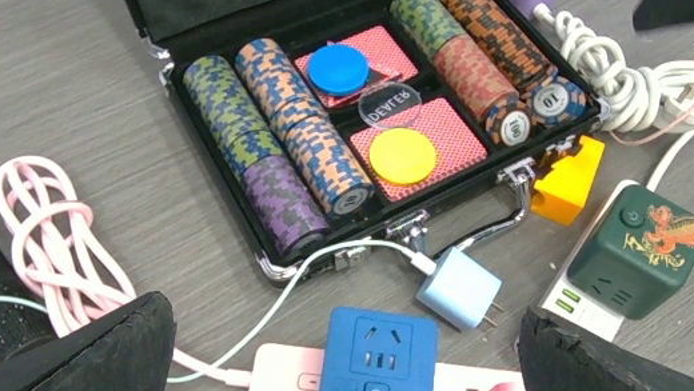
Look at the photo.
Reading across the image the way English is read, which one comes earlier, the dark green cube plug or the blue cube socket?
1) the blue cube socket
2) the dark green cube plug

1

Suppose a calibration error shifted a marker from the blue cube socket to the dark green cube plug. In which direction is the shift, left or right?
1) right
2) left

1

